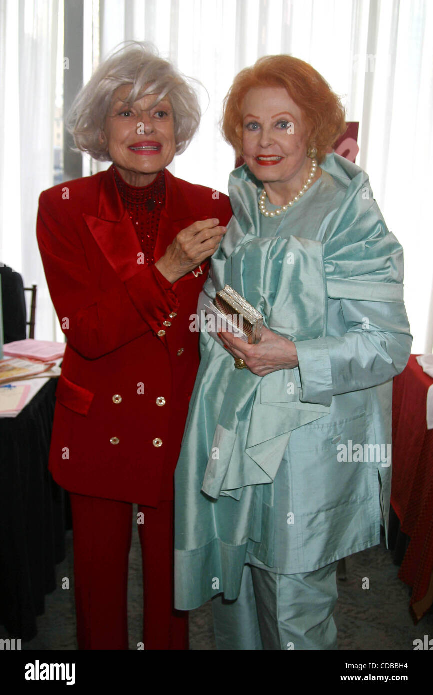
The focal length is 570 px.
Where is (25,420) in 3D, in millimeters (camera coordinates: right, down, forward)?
(-608, 232, 1817)

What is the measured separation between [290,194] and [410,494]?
1.42 meters

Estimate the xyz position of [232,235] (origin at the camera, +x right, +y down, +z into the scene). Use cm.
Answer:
(4, -25, 127)

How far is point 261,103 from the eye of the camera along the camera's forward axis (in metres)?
1.17

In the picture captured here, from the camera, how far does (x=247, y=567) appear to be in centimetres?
136

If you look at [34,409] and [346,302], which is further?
[34,409]

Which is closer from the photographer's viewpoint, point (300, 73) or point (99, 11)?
point (300, 73)

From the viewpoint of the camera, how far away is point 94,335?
1266 millimetres

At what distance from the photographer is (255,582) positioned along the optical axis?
4.29ft

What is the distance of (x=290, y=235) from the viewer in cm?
119

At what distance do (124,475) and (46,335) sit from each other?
258cm

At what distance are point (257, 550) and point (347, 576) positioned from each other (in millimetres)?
1220

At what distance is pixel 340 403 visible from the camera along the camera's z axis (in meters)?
1.22

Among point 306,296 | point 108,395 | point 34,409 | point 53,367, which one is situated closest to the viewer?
point 306,296

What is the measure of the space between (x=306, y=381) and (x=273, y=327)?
0.13 meters

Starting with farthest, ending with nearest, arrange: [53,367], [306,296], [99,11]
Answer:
[99,11], [53,367], [306,296]

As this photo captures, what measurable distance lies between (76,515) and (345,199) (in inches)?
39.2

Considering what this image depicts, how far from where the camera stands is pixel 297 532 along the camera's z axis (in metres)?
1.20

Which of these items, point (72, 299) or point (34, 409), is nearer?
point (72, 299)

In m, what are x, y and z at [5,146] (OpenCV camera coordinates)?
(-1.29, -1.23, 3.49)

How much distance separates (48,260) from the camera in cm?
133

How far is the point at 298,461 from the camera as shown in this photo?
1.20 metres
